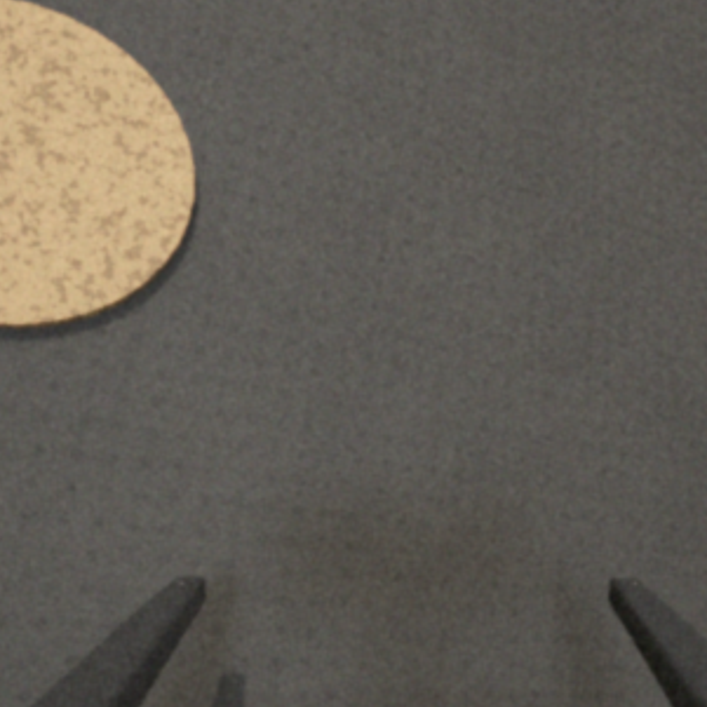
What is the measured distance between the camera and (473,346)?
0.208 meters

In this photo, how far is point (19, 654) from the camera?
149 millimetres

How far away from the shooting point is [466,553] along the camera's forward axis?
0.613 ft

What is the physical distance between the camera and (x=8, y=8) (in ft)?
0.622

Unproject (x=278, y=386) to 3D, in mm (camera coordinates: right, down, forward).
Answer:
(-22, 12, 185)

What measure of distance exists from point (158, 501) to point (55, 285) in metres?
0.065

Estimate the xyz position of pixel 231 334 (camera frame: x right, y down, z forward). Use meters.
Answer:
(-0.036, -0.004, 0.185)

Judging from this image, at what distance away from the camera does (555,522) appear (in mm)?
199

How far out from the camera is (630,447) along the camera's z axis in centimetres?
21.6

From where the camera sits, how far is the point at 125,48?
0.659ft

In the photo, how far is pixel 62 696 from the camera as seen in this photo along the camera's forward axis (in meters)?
0.092

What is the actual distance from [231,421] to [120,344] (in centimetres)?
3.7

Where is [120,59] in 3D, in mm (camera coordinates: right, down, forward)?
(-67, -85, 195)

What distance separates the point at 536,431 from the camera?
0.676 feet

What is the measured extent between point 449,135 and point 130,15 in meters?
0.110
